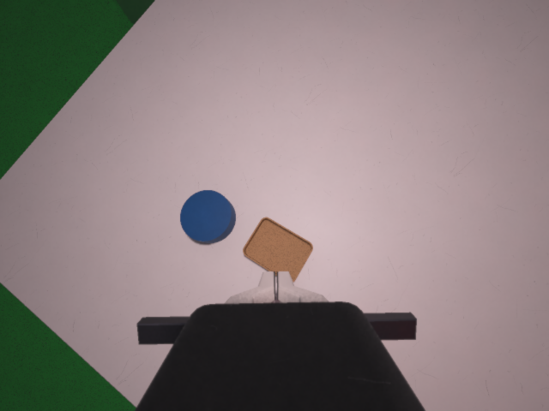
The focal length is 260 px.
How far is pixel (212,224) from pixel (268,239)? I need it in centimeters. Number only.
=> 6.5
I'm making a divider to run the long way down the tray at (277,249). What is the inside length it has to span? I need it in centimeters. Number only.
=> 6.4
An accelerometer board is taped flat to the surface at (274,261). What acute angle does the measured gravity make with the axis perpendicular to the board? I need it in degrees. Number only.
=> 0
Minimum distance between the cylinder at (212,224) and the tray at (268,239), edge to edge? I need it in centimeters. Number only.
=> 2.5
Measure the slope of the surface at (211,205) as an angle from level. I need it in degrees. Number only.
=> 0
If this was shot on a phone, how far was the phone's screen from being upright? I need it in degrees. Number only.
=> 75
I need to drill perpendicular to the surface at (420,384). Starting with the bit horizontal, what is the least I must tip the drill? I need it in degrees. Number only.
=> 90
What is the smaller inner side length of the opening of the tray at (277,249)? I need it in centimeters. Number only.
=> 4.7
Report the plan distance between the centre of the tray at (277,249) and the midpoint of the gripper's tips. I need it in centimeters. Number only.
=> 2.9
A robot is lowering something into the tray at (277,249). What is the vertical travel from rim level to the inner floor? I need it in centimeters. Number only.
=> 0.9
